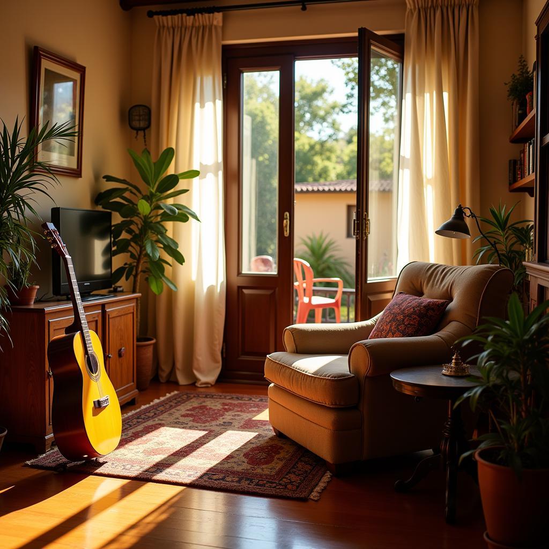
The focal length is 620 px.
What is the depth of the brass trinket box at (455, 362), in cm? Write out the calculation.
Endpoints: (442, 365), (469, 365)
Actual size ≈ 10.9 cm
Size in the image = 469 − 442 = 27 px
Depth = focal length × actual size / size in the image = 620 × 10.9 / 27 = 250.3 cm
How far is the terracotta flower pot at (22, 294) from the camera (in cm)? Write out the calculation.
Endpoints: (7, 288), (38, 288)
Actual size ≈ 17.1 cm
Size in the image = 38 − 7 = 31 px
Depth = focal length × actual size / size in the image = 620 × 17.1 / 31 = 342.0 cm
